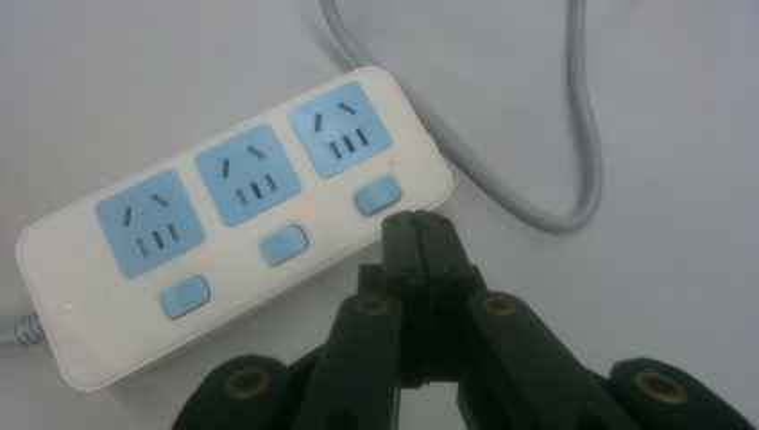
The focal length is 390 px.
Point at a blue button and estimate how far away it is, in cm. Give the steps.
Location: (376, 194)
Endpoints: (356, 206), (398, 185)
Size in pixels = √((398 − 356)² + (206 − 185)²) = 47 px
Physical size ≈ 1.9 cm
Depth = focal length × physical size ÷ size in pixels = 390 × 1.9 ÷ 47 = 15.8 cm
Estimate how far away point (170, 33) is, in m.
0.199
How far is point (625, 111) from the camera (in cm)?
20.6
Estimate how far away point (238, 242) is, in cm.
15.3
